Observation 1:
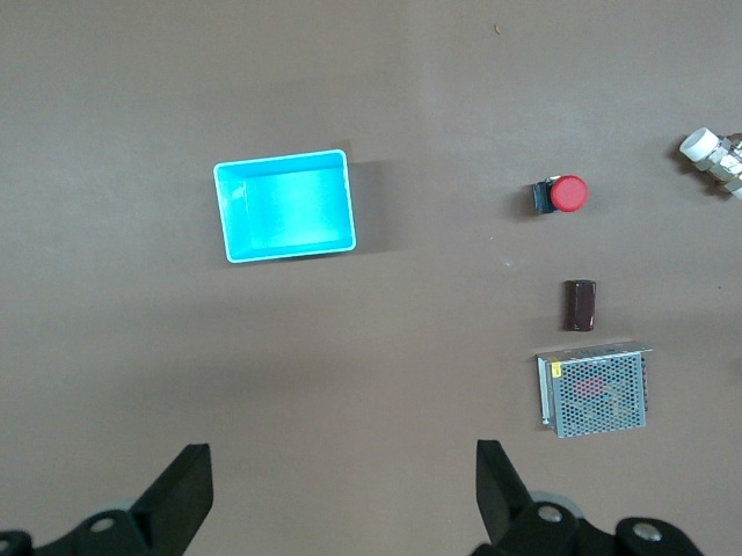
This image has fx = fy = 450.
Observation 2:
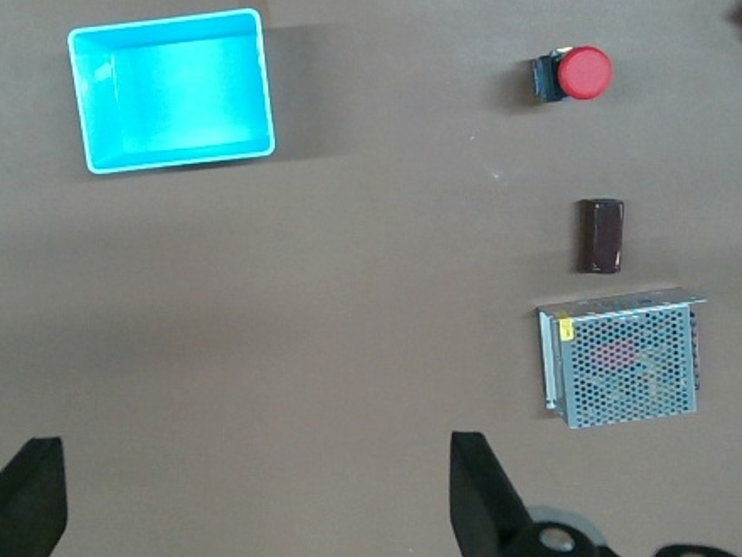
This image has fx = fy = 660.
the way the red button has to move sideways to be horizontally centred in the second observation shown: left.
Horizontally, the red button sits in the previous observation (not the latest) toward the right.
